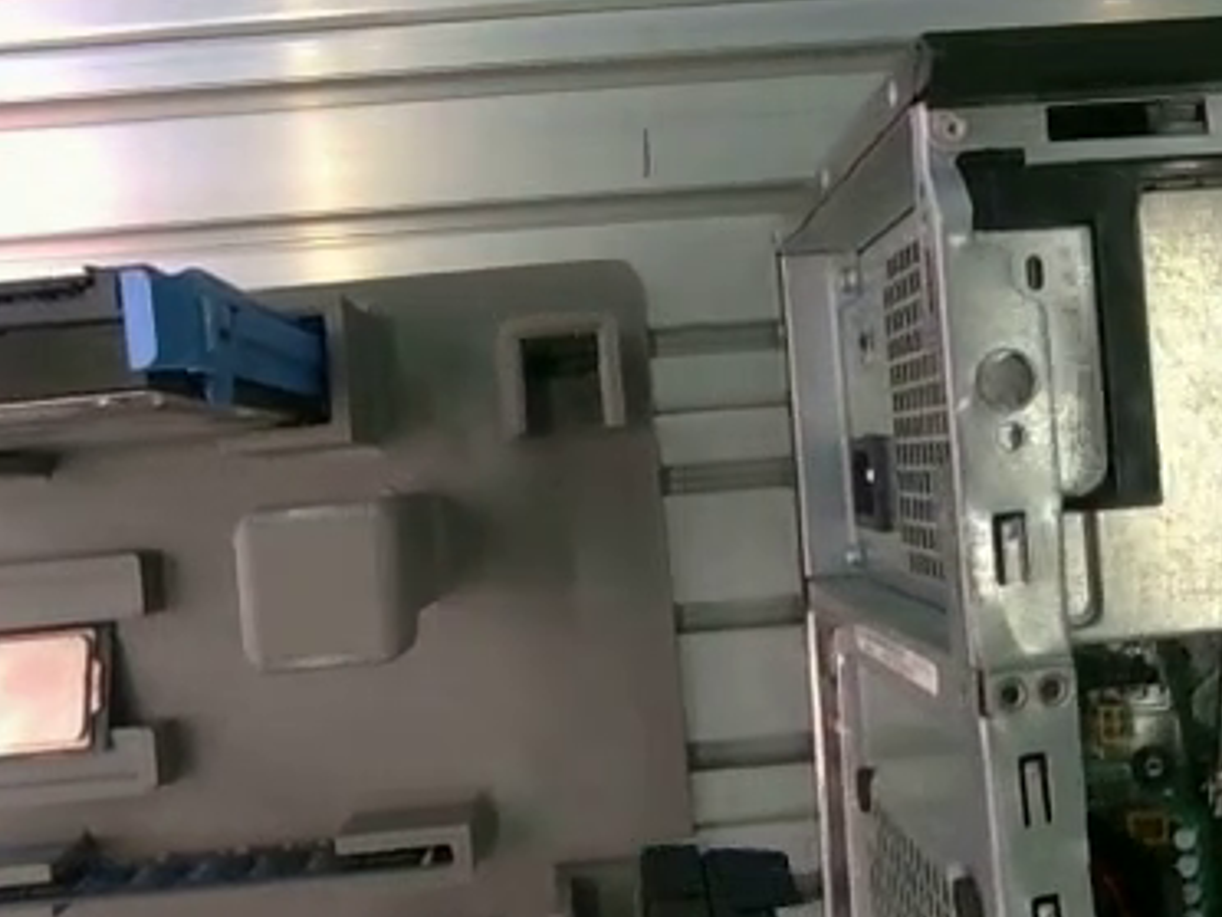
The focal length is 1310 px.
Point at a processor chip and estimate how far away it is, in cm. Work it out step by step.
Location: (44, 678)
Opposite edges: (39, 632), (39, 754)
Apparent size = 754 - 632 = 122 px
Actual size ≈ 3.3 cm
Depth = focal length × actual size / apparent size = 1310 × 3.3 / 122 = 35.4 cm
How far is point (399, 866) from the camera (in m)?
0.346
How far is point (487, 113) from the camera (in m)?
0.379
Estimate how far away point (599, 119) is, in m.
0.380
